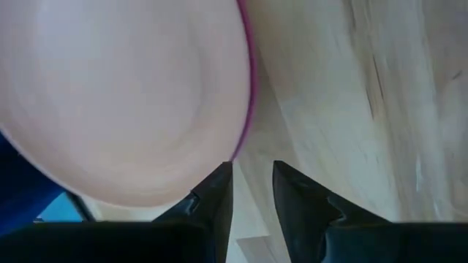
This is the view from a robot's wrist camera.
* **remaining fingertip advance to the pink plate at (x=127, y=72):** 7.4 centimeters.
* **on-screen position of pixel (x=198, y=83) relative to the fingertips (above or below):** Above.
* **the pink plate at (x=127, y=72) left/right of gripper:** Left.
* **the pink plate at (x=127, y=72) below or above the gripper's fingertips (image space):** Above.
